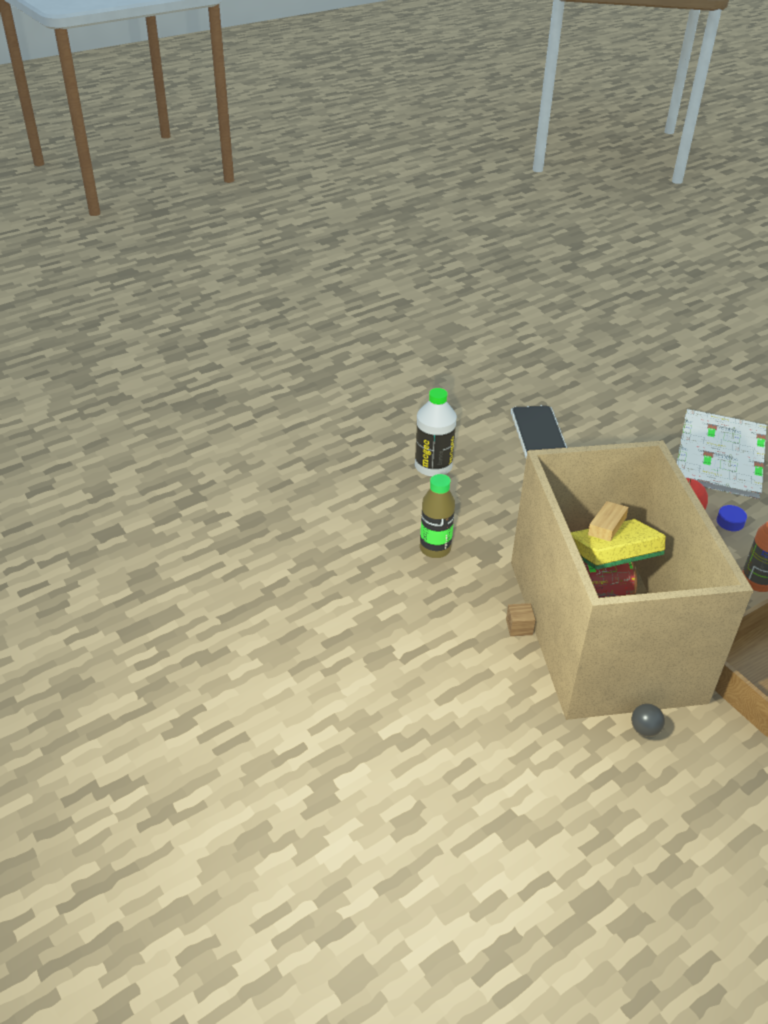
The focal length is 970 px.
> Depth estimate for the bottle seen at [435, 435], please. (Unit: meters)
1.60 m
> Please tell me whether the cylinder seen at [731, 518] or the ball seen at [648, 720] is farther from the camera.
the cylinder
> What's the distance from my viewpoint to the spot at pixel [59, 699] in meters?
1.29 m
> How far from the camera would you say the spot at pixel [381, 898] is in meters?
1.09 m
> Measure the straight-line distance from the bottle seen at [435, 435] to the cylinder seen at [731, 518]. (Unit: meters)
0.50 m
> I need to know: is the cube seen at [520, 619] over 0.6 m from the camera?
yep
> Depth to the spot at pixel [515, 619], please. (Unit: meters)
1.37 m
